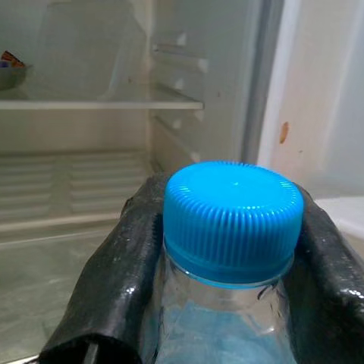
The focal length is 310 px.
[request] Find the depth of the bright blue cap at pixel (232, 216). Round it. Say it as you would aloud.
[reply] six centimetres
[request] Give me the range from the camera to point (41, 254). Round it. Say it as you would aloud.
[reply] forty-two centimetres
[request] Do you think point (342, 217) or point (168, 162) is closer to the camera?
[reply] point (342, 217)
